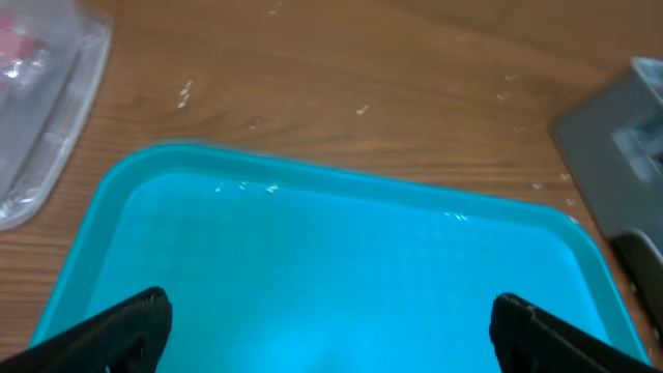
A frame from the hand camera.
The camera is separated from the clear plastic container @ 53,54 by 237 millimeters.
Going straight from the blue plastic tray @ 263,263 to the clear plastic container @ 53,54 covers 212 millimeters.
